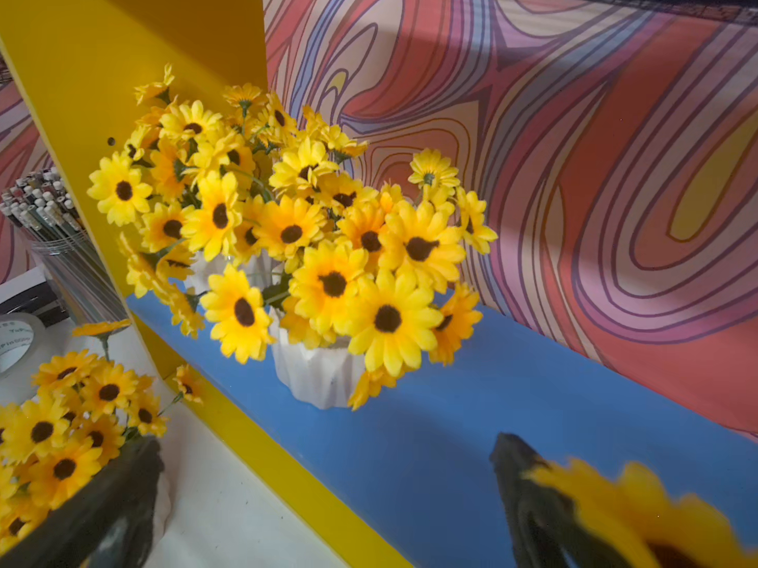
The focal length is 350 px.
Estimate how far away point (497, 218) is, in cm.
48.4
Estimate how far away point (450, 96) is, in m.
0.446
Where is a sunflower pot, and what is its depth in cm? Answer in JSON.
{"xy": [321, 374], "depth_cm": 23.5}
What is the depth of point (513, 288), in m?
0.518
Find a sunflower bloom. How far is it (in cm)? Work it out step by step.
Location: (396, 317)
Edges: (350, 313), (431, 331)
Size in the image = √((431 - 350)² + (331 - 313)²) = 83 px
Physical size ≈ 3.3 cm
Depth = focal length × physical size / size in the image = 350 × 3.3 / 83 = 13.9 cm
